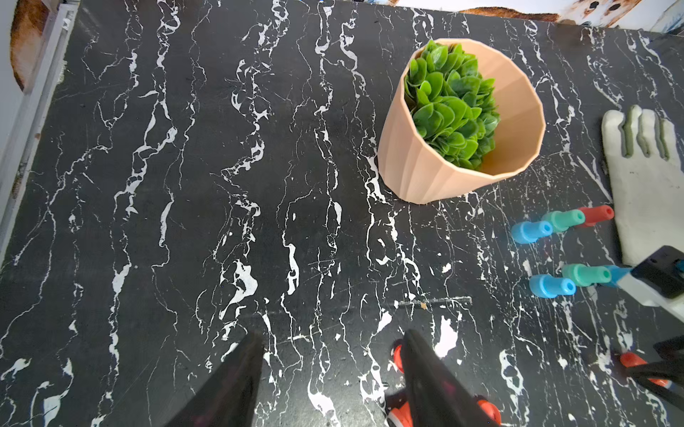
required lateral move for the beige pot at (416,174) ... Right.
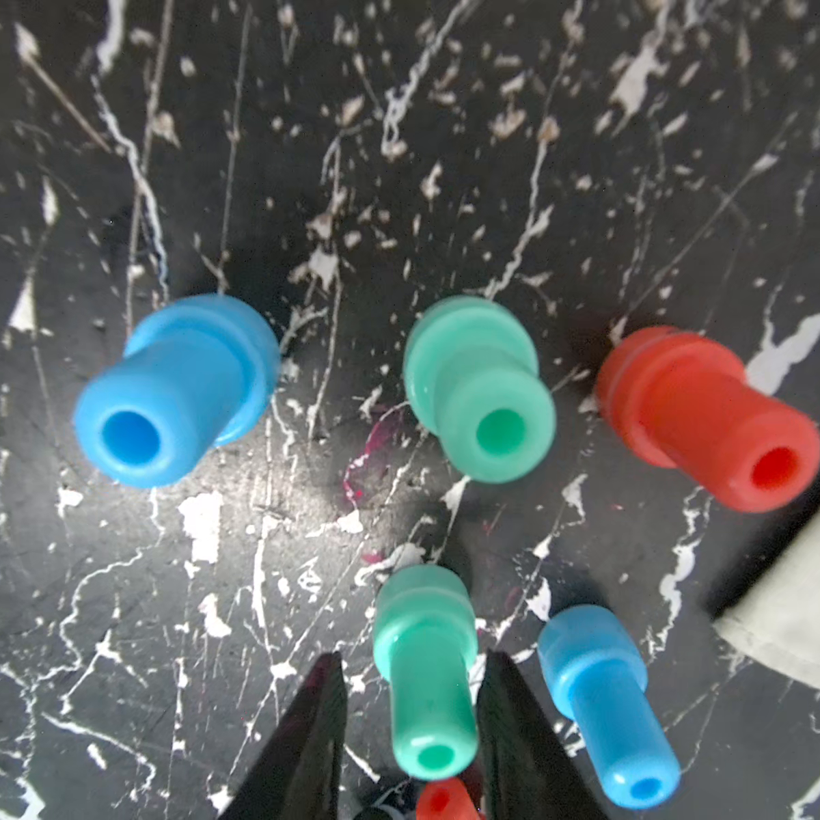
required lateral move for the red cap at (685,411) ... Right.
